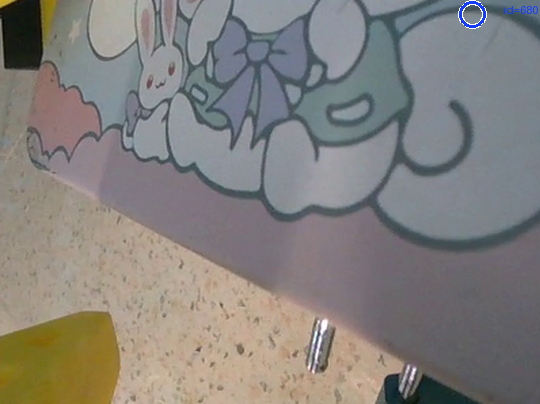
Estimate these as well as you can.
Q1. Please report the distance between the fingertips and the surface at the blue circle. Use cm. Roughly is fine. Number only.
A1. 7

